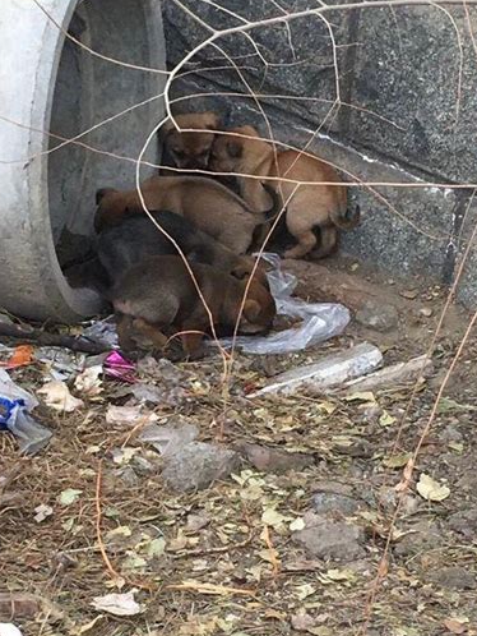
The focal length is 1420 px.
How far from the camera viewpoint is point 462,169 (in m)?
5.06

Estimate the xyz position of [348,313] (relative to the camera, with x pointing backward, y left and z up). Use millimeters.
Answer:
(-5257, -407, 16)

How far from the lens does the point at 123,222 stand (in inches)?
214

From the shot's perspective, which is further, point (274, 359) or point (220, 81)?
point (220, 81)

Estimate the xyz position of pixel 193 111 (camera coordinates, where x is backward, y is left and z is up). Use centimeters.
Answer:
(-616, 20, 89)

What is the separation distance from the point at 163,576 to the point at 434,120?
2.14 meters

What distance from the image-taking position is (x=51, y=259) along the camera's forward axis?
4.85 meters

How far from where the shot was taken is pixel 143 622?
3.53 m

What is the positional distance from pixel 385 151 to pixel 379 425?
1269 mm

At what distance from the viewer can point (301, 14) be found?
2.81m

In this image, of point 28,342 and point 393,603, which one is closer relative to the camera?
point 393,603

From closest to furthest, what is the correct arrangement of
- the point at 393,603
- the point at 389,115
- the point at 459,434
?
the point at 393,603 < the point at 459,434 < the point at 389,115

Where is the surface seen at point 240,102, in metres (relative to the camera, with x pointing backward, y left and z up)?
(-5.99, -0.01, 0.90)

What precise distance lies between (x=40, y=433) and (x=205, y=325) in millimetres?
1016

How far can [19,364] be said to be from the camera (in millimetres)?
4840

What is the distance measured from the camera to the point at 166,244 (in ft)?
17.6

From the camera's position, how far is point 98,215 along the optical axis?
562cm

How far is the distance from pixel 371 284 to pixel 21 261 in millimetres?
1400

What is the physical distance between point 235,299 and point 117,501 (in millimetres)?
1335

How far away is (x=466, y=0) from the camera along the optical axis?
9.14 feet

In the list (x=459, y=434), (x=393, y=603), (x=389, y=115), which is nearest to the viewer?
(x=393, y=603)

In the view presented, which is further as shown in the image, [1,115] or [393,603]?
[1,115]

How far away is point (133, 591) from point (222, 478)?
0.61 m
